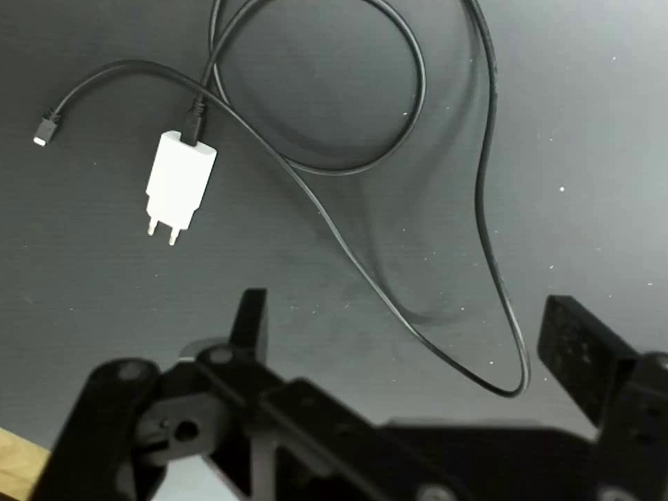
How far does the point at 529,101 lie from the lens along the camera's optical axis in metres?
0.343

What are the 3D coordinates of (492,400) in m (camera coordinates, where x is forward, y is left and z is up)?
(0.442, -0.135, -0.128)

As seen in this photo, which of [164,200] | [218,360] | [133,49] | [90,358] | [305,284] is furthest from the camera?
[90,358]

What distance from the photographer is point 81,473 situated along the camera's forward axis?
7.8cm

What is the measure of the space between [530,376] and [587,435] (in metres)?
0.084

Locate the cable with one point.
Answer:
(334, 173)

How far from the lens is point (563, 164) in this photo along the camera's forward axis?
0.357 m

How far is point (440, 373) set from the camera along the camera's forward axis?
0.438 metres

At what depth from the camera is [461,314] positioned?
413 mm

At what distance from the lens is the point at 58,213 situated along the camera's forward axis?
0.418 metres

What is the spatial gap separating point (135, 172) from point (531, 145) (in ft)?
0.962

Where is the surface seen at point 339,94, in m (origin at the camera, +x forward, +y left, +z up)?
(0.355, -0.003, 0.108)

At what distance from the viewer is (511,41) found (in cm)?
33.0

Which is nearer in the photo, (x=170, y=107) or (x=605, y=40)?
(x=605, y=40)

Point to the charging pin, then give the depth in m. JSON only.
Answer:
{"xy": [46, 131], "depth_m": 0.382}

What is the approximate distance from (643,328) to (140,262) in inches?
15.90

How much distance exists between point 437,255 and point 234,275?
16.5cm

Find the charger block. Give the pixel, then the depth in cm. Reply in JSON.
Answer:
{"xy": [181, 181], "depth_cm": 38.2}

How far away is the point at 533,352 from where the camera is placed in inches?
16.49
